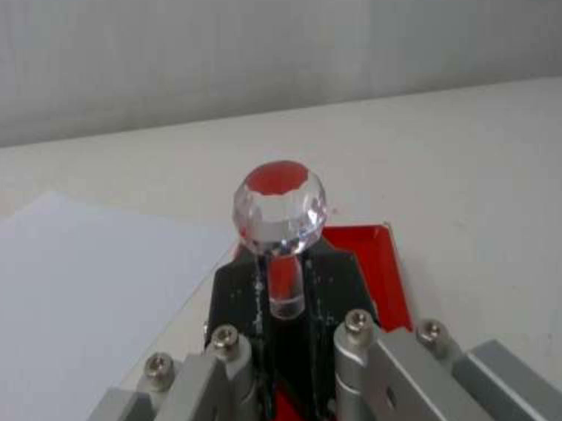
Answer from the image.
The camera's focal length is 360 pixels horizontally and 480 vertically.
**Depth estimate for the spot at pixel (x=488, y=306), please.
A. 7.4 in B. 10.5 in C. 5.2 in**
A

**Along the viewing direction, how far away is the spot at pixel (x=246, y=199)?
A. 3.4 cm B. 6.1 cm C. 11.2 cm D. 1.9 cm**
C

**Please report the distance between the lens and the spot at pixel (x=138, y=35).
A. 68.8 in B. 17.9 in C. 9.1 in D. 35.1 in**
B

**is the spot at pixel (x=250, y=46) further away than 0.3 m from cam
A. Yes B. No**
A

